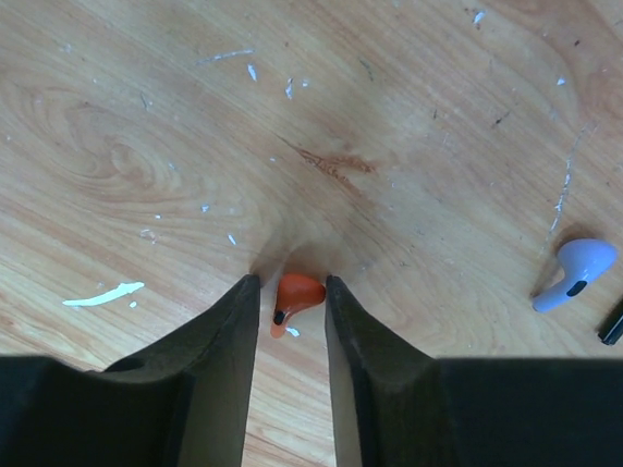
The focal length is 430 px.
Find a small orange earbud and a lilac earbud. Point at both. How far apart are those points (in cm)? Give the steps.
Small orange earbud: at (300, 292), depth ≈ 14.8 cm
Lilac earbud: at (586, 259), depth ≈ 13.1 cm
Offset across the image ≈ 9.1 cm
Depth offset = 14.8 − 13.1 = 1.7 cm
Distance = √(offset across the image² + depth offset²) = √(9.1² + 1.7²) = 9.3 cm
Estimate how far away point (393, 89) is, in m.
0.115
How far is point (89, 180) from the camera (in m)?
0.131
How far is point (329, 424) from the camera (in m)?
0.196
